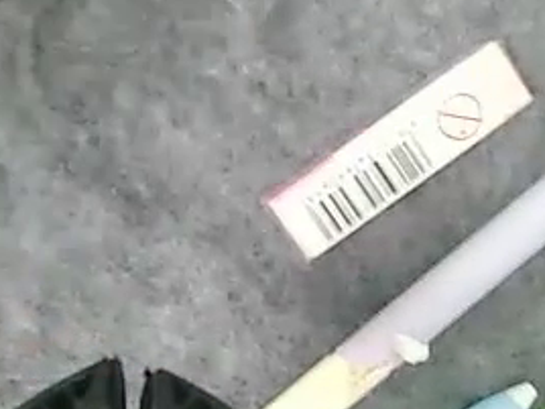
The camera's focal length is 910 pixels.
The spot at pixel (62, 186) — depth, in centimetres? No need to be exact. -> approximately 20 cm
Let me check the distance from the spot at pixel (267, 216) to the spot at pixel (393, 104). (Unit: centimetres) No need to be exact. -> approximately 4 cm
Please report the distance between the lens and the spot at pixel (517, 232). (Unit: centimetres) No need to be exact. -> approximately 21 cm
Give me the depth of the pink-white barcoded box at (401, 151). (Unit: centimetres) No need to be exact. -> approximately 20 cm
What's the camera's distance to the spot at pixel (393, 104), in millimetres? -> approximately 211 mm
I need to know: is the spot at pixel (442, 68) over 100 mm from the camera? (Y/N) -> Y
